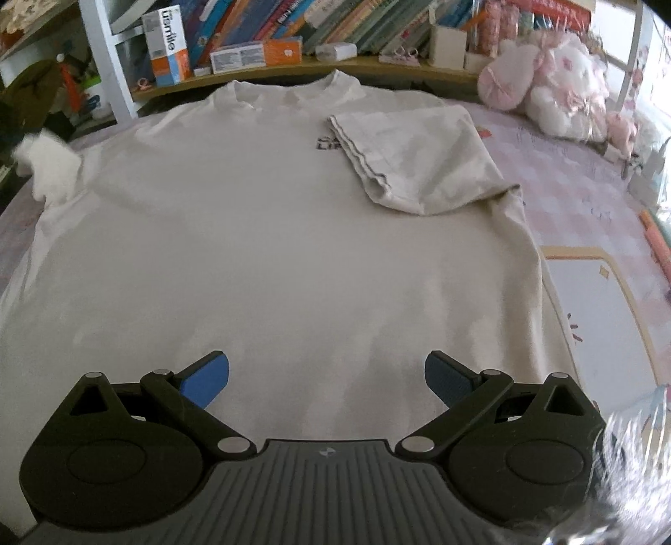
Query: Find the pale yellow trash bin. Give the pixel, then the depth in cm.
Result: This photo doesn't show any pale yellow trash bin.
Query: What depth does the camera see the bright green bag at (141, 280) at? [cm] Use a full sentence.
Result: I can't tell, because I don't see any bright green bag.
Query: Where in the image do you see a low wooden shelf, and how far from the camera (in cm)?
Result: (294, 69), 39.4 centimeters
Query: Seen from the camera, which is farther off, the cream T-shirt at (260, 235) or the surface at (552, 359)? Use a full sentence.
Result: Of the cream T-shirt at (260, 235) and the surface at (552, 359), the more remote from the camera is the cream T-shirt at (260, 235).
Query: distance from the surface at (236, 201) to the surface at (568, 211)? [cm] Use a full sentence.
Result: A string stretched from the surface at (236, 201) to the surface at (568, 211) would measure 31.1 centimeters.
